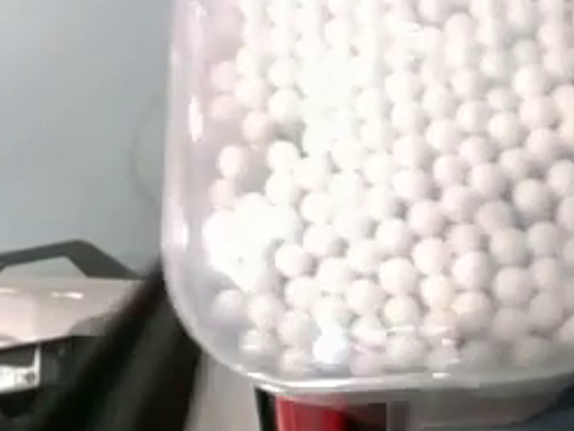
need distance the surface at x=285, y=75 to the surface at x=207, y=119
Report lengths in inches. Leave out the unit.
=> 0.5
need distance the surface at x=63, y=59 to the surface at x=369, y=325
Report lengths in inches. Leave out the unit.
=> 44.8
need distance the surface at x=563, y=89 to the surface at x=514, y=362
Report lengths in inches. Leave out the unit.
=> 1.4
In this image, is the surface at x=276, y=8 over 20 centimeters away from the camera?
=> no
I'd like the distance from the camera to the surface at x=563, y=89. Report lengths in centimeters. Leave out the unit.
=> 9.6
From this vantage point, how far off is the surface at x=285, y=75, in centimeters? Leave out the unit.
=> 10.4
